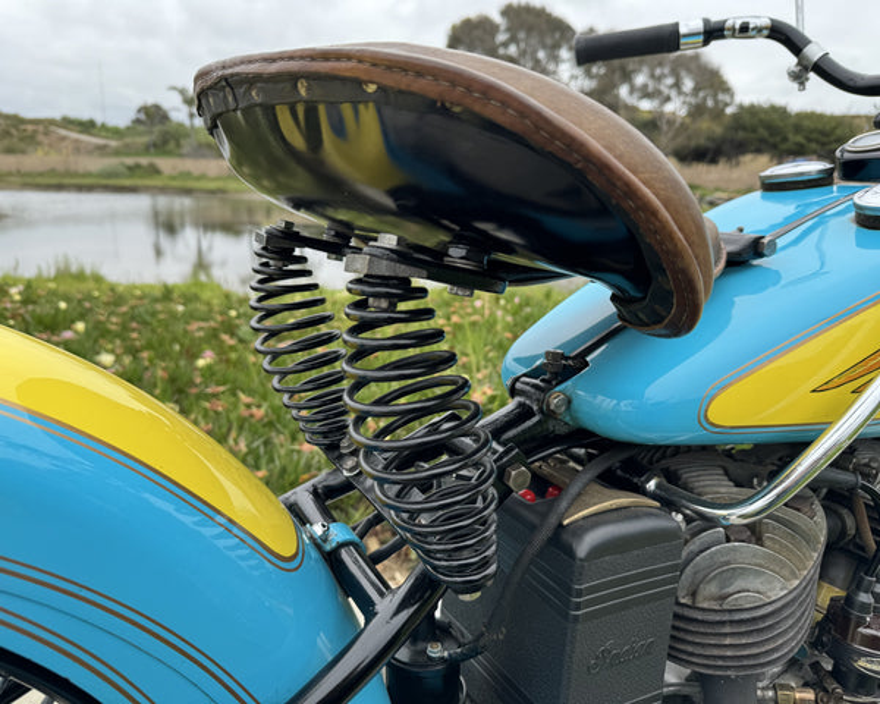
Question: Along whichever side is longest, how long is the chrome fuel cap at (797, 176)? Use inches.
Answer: 2.5 in

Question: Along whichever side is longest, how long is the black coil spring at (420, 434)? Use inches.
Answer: 8.7 in

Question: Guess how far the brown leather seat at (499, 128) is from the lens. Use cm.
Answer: 52.8 cm

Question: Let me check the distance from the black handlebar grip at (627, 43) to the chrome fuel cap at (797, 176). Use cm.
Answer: 19.3 cm

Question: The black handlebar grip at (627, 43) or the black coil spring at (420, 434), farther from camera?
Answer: the black handlebar grip

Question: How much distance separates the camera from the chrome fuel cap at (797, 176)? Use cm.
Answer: 86.7 cm

